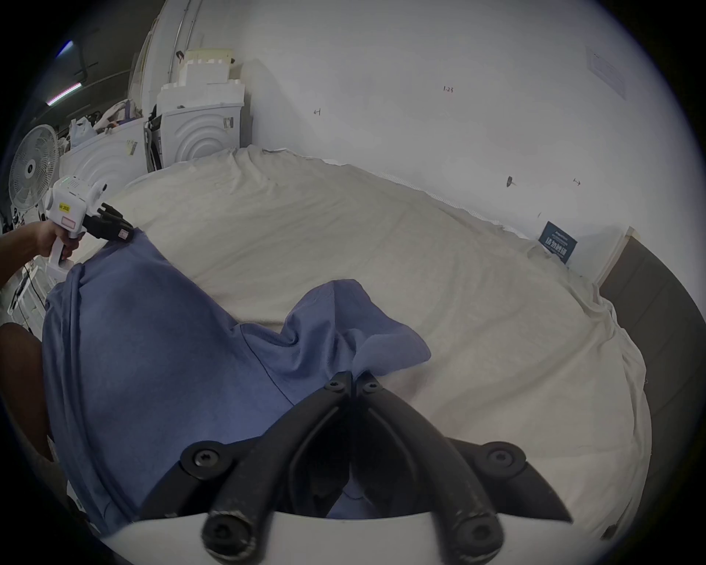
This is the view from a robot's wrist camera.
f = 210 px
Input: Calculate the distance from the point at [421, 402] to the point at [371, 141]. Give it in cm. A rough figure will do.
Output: ~99 cm
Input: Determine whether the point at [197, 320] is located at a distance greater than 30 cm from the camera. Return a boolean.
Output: false
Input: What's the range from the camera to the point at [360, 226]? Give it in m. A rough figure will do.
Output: ~0.37 m
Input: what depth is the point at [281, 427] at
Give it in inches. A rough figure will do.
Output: ~2 in
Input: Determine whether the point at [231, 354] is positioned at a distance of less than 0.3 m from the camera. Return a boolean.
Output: true
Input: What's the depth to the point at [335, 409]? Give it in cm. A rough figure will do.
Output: ~7 cm
